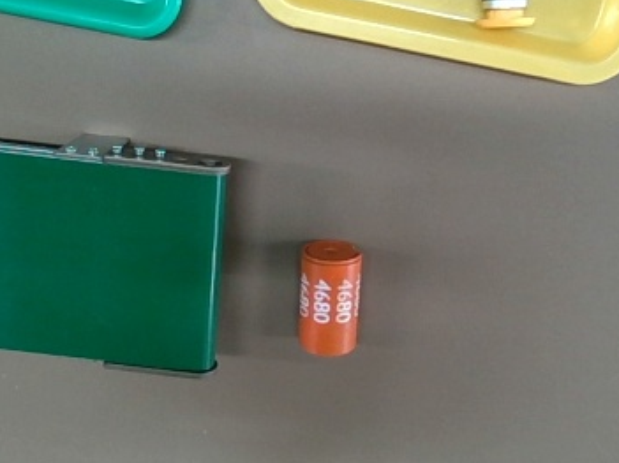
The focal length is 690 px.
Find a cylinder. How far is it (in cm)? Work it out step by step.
Position in the image: (328, 266)
Edges: (327, 356), (332, 240)
Size in pixels = √((332 - 327)² + (356 - 240)²) = 116 px
Real size ≈ 8.9 cm
Distance from the camera = focal length · real size / size in pixels = 690 · 8.9 / 116 = 52.9 cm
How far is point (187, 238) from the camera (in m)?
0.467
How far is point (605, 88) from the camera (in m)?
0.485
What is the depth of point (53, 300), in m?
0.483
